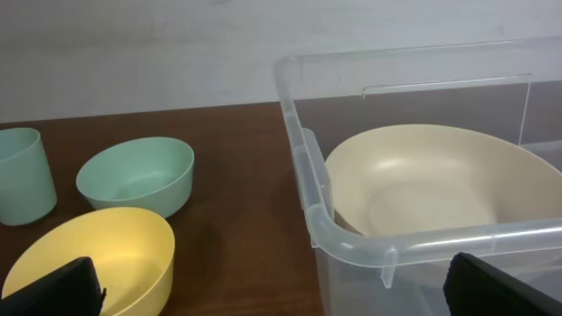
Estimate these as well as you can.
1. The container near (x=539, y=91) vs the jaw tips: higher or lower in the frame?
Higher
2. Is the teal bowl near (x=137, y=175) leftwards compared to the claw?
Yes
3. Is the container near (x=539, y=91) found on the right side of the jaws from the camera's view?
Yes
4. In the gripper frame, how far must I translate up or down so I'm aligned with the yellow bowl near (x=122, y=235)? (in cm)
Down by 13.7 cm
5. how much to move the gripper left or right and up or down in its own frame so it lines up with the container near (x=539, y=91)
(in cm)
Right by 29.7 cm, down by 5.2 cm
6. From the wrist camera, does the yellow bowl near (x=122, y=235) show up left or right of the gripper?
Left
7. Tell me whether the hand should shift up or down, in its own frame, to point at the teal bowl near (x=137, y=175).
Down
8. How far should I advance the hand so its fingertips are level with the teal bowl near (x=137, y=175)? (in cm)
29.5 cm
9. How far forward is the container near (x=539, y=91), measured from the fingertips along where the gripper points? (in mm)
326 mm
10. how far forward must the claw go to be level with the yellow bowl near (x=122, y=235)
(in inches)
7.1 in
